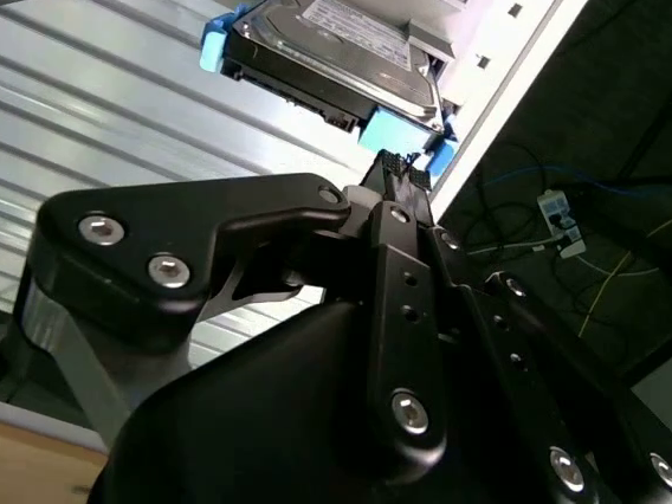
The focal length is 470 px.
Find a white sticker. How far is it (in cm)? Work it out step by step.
Position in the image: (344, 21)
Endpoints: (311, 4), (410, 55)
Span in pixels = sqrt((410 - 311)^2 + (55 - 4)^2) = 111 px
Actual span ≈ 6.1 cm
Distance from the camera = focal length * actual span / span in pixels = 470 * 6.1 / 111 = 25.8 cm
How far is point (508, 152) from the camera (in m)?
1.232
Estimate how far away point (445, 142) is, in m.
0.199
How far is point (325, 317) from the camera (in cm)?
8.5
